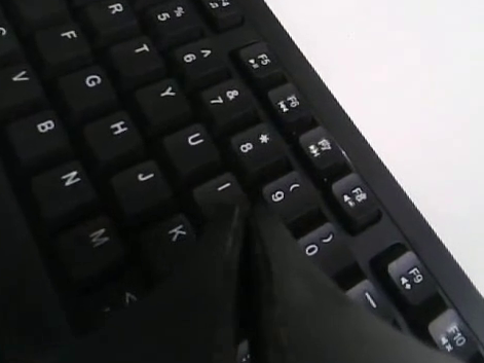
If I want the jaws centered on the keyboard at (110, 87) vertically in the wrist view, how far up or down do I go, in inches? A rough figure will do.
1 inch up
